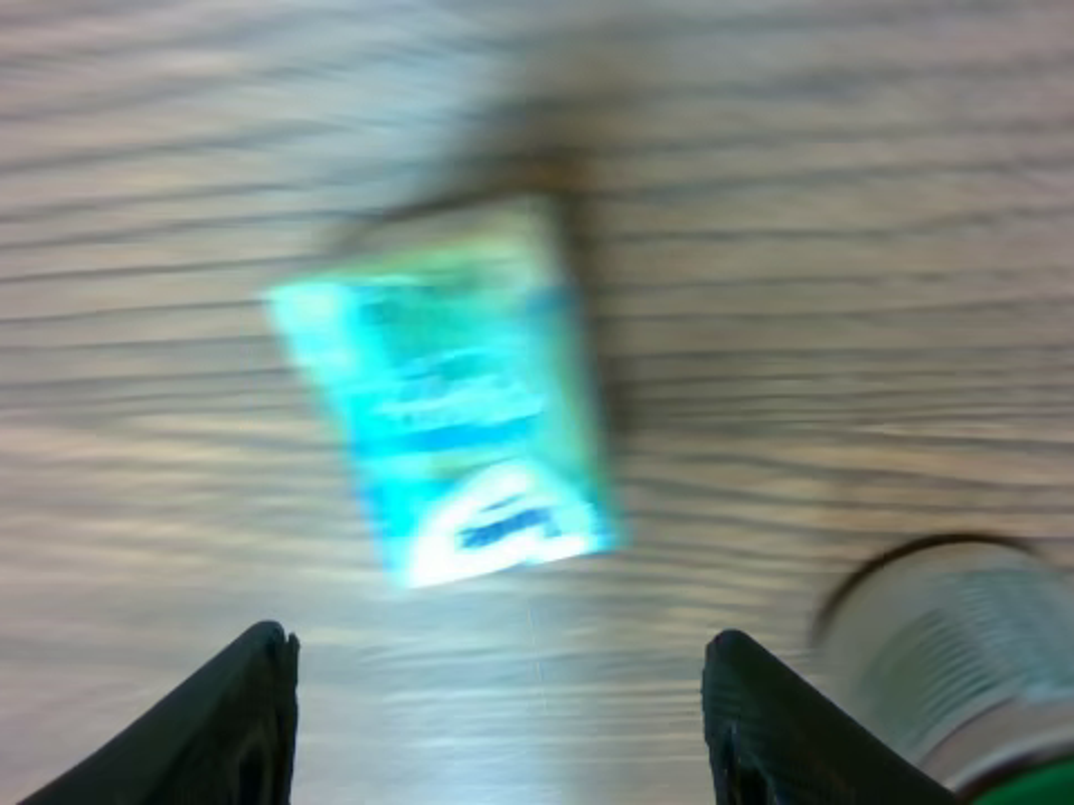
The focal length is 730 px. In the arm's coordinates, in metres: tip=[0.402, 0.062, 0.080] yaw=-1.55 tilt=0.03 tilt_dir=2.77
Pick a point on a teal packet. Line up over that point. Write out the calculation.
Teal packet: pixel (428, 334)
Spot straight below the gripper: (524, 449)
Gap right in the picture ≈ -0.018 m
Gap up in the picture ≈ 0.024 m
Picture right, in the arm's axes = (cos(yaw), sin(yaw)) = (cos(-1.55), sin(-1.55)) = (0.021, -1.000)
Picture up, in the arm's axes = (-sin(yaw), cos(yaw)) = (1.000, 0.021)
Move = gap right × picture right + gap up × picture up = -0.018 × (0.021, -1.000) + 0.024 × (1.000, 0.021) = (0.024, 0.019) m
Goal = tip + move = (0.402, 0.062) + (0.024, 0.019) = (0.426, 0.081) m
Distance to move = √(0.024² + 0.019²) = 0.031 m
Already lined up (within 0.02 m)? 0.031 ≥ 0.02, so no
